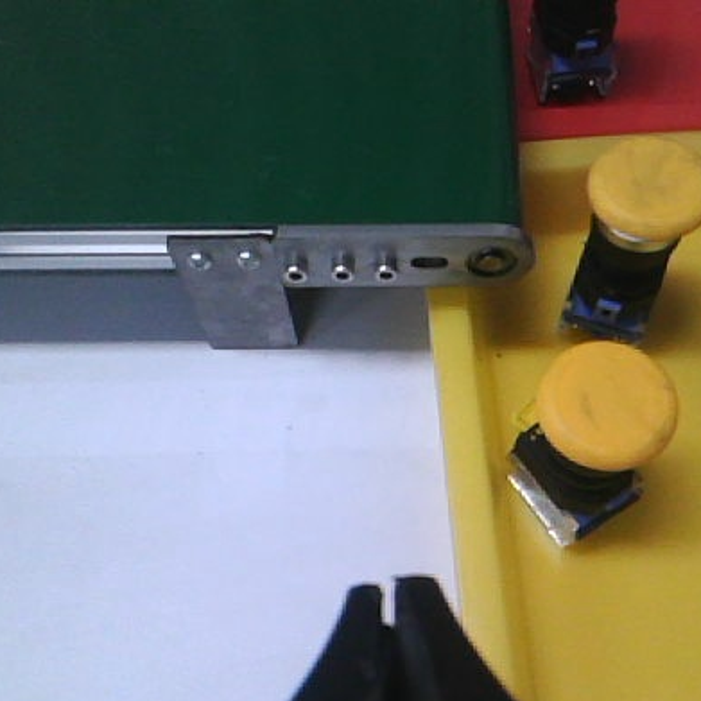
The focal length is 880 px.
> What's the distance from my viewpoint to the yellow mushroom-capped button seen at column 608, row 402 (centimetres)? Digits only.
23.7
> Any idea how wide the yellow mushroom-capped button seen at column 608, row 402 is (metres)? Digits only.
0.037
